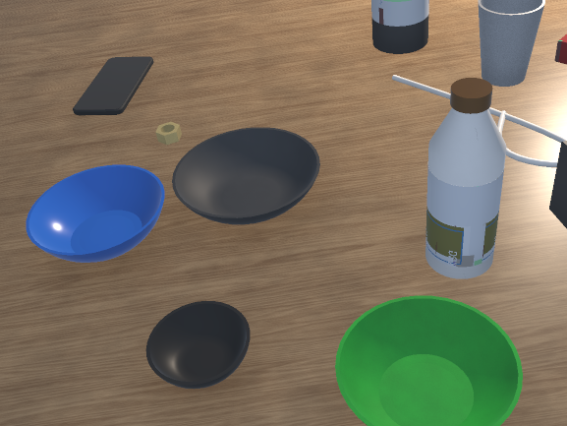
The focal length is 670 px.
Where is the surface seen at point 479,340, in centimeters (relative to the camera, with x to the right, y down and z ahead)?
(14.8, 9.6, 50.2)

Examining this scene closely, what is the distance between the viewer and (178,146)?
0.79 m

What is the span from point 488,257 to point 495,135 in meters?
0.12

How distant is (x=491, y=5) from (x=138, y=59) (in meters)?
0.48

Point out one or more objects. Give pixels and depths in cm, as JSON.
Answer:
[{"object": "nut", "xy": [168, 133], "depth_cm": 78.8}, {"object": "cup", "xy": [508, 33], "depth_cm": 75.4}, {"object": "bowl", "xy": [246, 175], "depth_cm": 72.4}]

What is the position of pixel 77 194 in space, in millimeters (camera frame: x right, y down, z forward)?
(-215, -19, 700)

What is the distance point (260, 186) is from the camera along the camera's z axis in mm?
706

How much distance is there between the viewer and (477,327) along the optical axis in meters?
0.50

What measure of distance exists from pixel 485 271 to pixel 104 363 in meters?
0.34

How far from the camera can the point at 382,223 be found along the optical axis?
646mm

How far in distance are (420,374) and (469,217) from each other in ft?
0.43

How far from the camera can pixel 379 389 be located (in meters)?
0.50

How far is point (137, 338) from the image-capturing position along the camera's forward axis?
1.878 ft

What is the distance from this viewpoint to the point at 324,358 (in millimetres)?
534

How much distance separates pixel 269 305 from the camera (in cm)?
58.3
